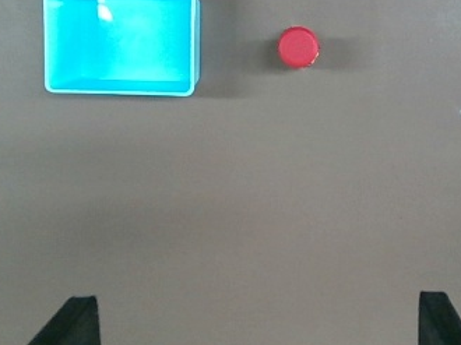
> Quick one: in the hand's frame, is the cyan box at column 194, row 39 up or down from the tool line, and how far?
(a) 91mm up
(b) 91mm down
(a)
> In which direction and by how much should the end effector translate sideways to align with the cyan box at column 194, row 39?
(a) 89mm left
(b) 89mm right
(a)
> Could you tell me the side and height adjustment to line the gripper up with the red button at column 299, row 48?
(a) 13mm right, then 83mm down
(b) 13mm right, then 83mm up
(b)
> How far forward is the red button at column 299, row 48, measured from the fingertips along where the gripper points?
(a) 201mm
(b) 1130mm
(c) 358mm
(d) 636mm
(c)
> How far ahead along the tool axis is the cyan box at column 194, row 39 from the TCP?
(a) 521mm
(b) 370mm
(b)
